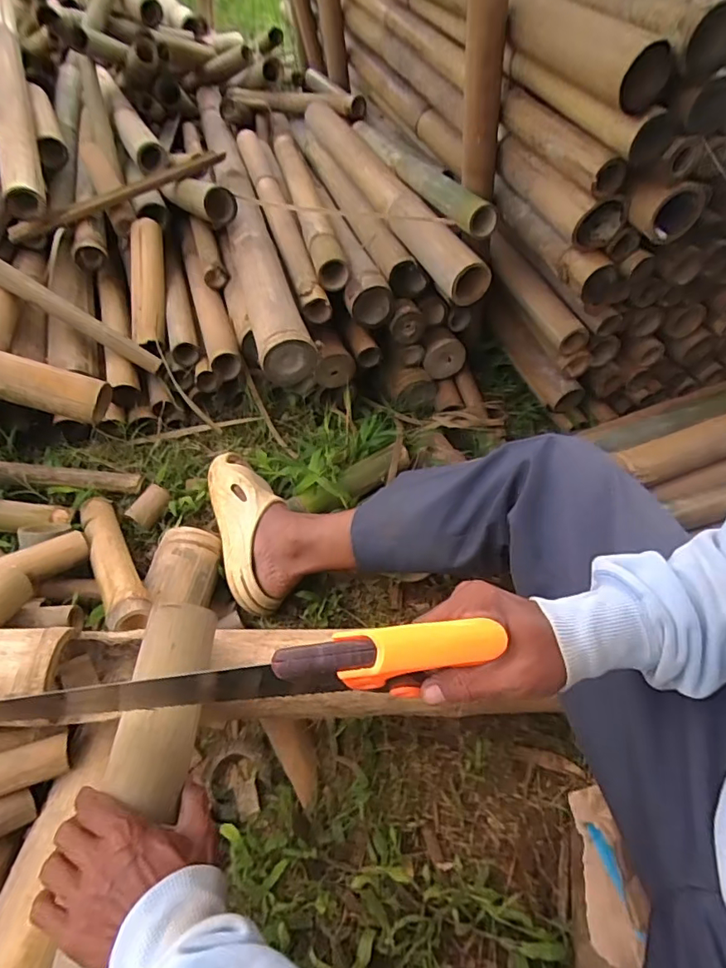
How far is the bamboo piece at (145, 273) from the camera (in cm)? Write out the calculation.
Edge pixels: (147, 217), (146, 345)
Physical size ≈ 24.3 cm
Size in the image = √((147 - 146)² + (345 - 217)²) = 128 px
Focal length ≈ 520 px
Depth = focal length · physical size / size in the image = 520 · 24.3 / 128 = 98.7 cm
